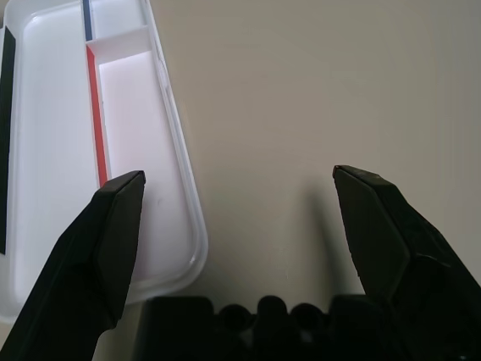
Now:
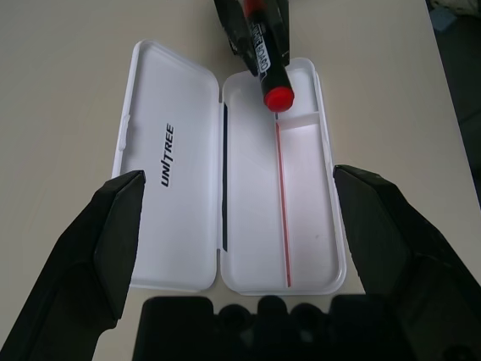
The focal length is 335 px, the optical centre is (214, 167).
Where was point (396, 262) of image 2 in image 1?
on the gripper
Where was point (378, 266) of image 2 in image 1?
on the gripper
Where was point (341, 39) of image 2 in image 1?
[424, 8]
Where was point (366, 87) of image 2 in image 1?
[452, 93]
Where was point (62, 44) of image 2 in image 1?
out of view
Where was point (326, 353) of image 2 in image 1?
on the gripper
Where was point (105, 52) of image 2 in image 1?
out of view
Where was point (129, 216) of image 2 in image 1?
on the gripper
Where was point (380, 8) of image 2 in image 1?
out of view
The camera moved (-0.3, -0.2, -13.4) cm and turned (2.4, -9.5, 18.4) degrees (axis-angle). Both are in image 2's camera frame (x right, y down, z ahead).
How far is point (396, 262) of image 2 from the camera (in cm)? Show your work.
Match in image 1: it moves with the camera, so can't triangulate
Depth: about 7.9 cm
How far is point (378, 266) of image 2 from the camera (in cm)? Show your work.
Match in image 1: it moves with the camera, so can't triangulate
Depth: about 8.8 cm
